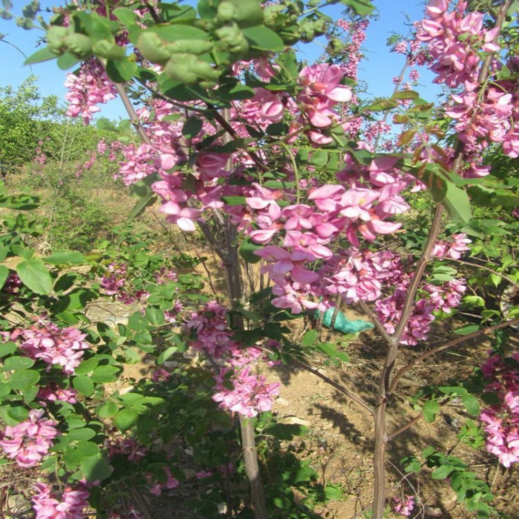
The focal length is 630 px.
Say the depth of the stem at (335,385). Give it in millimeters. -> 1001 mm.
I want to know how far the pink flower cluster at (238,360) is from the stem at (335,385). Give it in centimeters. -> Roughly 16.1 cm.
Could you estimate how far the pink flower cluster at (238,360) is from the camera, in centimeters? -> About 97.2 cm.
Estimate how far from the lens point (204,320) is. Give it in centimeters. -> Roughly 92.5 cm.
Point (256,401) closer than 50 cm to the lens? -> Nope.
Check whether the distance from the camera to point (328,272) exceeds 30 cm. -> Yep.
